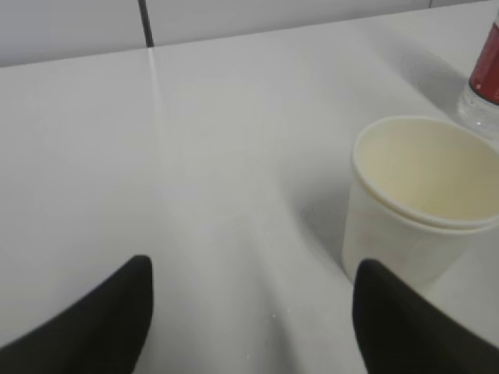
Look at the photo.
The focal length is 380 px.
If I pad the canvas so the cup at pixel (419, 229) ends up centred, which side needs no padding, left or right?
left

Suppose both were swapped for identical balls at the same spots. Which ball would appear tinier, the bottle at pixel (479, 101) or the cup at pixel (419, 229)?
the bottle

